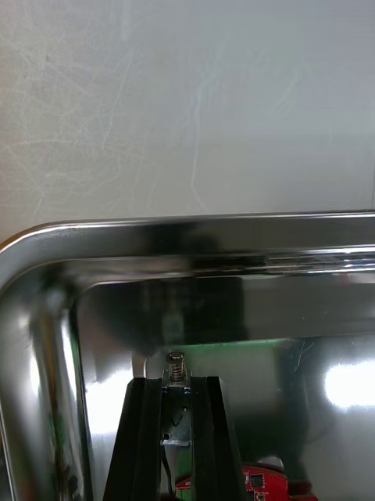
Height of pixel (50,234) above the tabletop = 1.2 in
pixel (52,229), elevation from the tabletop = 1.2 in
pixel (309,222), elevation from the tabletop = 1.3 in
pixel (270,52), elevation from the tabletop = 0.0 in
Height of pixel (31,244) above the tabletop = 1.2 in
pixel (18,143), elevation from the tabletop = 0.0 in
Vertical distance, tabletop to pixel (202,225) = 1.3 in
